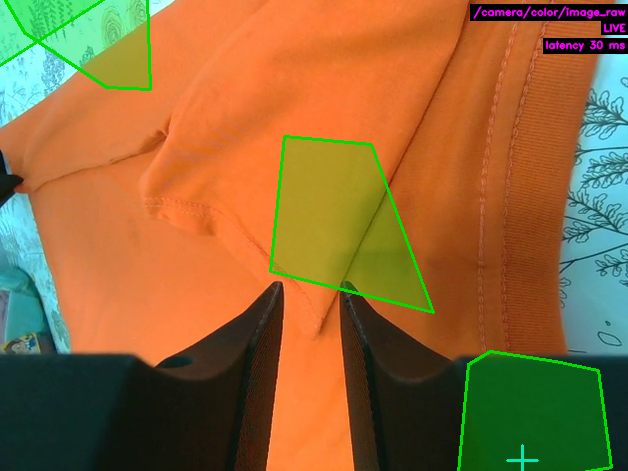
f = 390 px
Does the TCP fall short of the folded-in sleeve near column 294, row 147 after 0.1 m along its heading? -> No
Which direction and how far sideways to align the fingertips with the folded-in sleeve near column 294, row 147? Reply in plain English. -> The left-right offset of the folded-in sleeve near column 294, row 147 with respect to the end effector is 0.009 m to the left.
